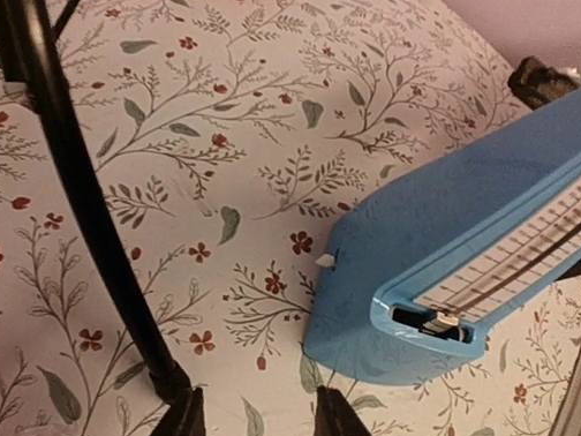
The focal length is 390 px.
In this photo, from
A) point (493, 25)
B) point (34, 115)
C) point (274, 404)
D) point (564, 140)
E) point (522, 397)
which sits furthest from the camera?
point (493, 25)

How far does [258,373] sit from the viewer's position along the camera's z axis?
21.3 cm

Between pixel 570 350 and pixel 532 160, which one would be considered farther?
pixel 570 350

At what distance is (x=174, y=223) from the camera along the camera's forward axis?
0.236 m

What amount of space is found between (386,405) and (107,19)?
38.1 centimetres

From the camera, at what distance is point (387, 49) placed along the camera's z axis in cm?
42.0

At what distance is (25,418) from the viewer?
0.154 meters

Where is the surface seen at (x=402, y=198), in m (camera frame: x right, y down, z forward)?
(0.061, -0.010, 0.208)

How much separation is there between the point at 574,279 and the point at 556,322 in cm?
7.9

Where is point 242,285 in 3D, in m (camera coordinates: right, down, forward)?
(-0.029, 0.041, 0.234)

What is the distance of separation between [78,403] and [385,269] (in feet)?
0.567

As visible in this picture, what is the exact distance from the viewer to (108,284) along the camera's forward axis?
0.142m

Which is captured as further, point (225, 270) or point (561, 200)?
point (225, 270)

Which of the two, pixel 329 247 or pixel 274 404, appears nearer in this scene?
pixel 274 404

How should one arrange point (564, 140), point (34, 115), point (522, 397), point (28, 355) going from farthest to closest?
point (522, 397)
point (34, 115)
point (28, 355)
point (564, 140)

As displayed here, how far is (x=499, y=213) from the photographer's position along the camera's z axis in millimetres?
139

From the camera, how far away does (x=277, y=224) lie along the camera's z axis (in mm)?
262

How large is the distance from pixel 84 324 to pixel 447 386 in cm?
24.2

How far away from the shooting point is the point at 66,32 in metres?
0.274

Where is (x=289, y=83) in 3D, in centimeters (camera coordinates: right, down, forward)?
(0.0, -11.7, 33.1)

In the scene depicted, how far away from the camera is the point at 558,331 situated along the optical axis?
319mm

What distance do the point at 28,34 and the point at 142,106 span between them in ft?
0.580

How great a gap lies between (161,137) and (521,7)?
62.2cm
